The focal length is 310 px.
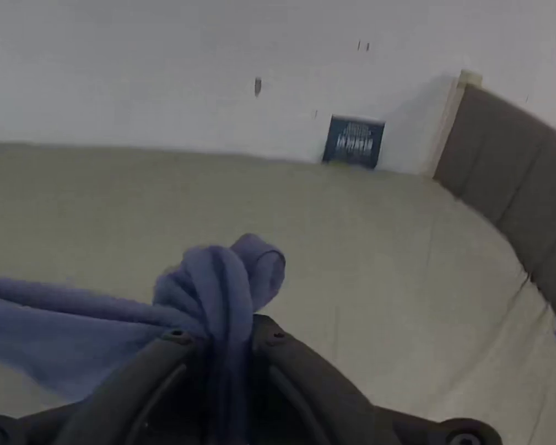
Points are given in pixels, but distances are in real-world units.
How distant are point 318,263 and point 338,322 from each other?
0.391 feet

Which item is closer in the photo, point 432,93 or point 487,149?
point 487,149

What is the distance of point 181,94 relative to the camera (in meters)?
0.738

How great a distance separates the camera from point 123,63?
65.7 centimetres

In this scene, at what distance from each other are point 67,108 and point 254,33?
55.8cm

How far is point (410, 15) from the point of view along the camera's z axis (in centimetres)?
68.7

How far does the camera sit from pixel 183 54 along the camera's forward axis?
0.676 meters

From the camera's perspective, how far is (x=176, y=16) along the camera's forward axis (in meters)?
0.615

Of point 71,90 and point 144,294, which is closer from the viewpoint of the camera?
point 144,294

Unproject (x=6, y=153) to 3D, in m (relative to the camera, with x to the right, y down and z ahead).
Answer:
(-0.730, -0.167, 0.615)

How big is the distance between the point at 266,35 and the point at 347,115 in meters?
0.322

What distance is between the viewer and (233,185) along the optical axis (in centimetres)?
67.8

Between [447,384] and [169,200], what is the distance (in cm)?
56.9

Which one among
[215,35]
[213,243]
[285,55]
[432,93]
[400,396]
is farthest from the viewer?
[432,93]

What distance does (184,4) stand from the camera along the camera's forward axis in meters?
0.600

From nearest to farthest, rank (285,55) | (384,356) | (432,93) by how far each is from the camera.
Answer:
(384,356) < (285,55) < (432,93)

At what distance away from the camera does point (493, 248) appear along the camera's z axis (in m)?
0.583

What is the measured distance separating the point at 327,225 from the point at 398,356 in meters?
0.292

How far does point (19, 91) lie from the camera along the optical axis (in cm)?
62.9

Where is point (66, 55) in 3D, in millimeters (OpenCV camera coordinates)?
(-546, -428, 608)

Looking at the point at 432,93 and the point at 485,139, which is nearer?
the point at 485,139

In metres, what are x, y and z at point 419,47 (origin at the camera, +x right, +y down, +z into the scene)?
(0.419, -0.475, 0.745)

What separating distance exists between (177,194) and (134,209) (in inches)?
3.94
